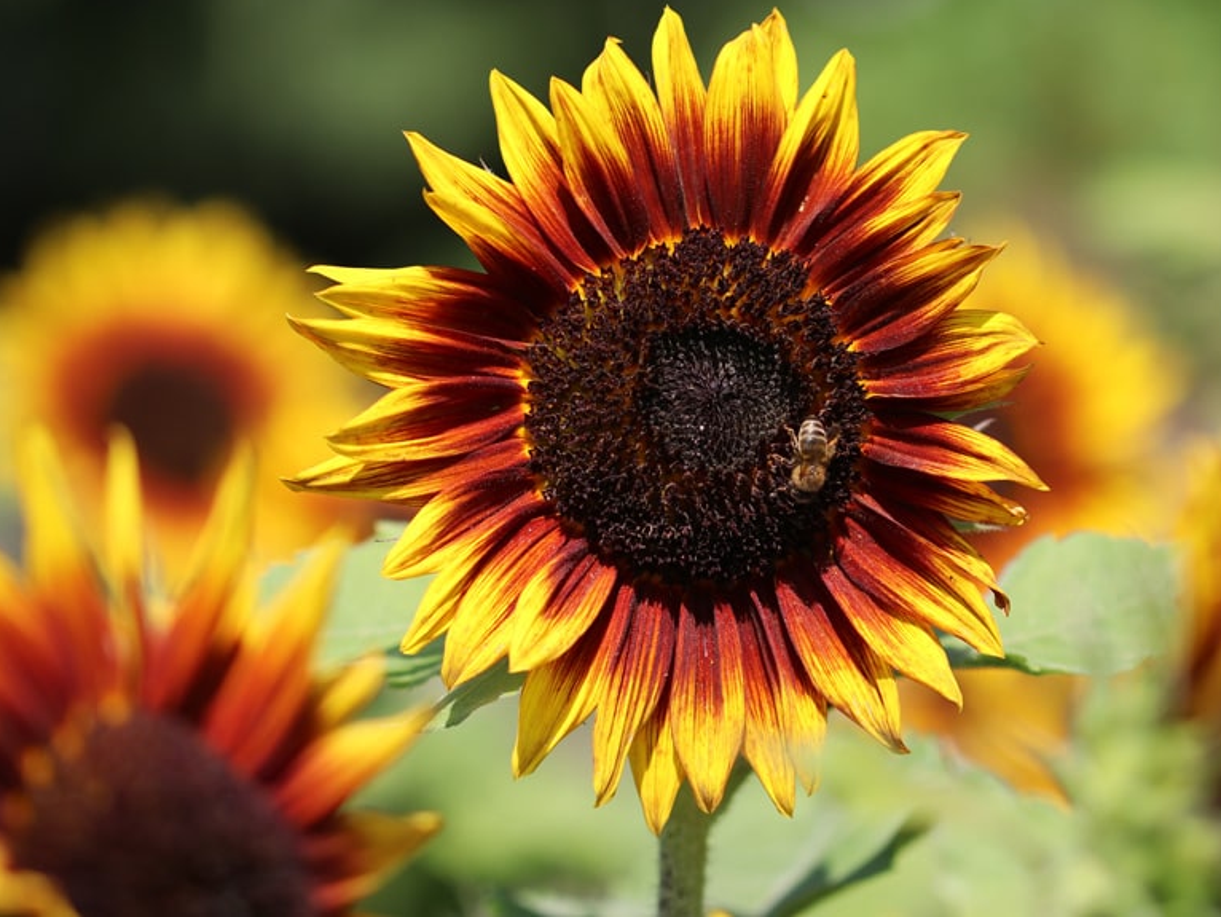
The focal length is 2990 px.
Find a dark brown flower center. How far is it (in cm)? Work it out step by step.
Position in the image: (695, 410)
Endpoints: (689, 235), (698, 582)
Apparent span = sqrt((698 - 689)^2 + (582 - 235)^2) = 347 px
True span ≈ 5.7 cm
Distance from the camera = focal length * true span / apparent span = 2990 * 5.7 / 347 = 49.1 cm
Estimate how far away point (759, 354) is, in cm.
49.5
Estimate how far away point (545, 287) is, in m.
0.49
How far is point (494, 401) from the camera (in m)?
0.49
